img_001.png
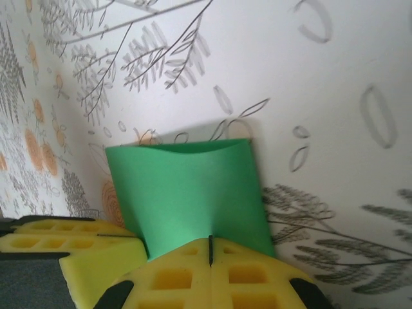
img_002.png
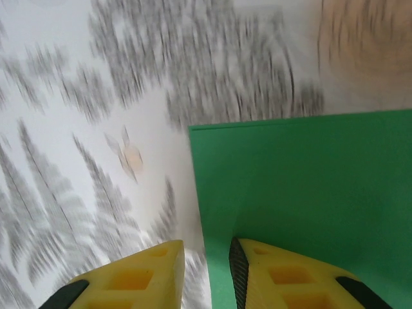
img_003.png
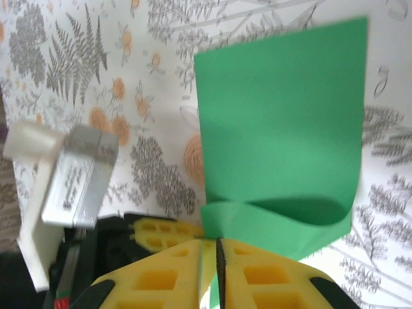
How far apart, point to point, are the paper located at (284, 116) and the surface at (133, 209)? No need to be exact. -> About 18 centimeters
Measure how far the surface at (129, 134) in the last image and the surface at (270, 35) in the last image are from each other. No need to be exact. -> About 15 centimeters
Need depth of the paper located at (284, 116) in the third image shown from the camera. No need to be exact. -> About 14 centimeters
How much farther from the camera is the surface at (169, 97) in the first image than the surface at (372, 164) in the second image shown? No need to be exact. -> 2 centimeters
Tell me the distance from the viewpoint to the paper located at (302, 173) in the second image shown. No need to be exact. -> About 8 centimeters
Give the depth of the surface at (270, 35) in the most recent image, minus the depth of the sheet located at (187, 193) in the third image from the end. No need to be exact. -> 4 centimeters
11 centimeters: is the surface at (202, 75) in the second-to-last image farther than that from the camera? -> No
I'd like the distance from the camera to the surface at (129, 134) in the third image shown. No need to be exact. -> About 23 centimeters
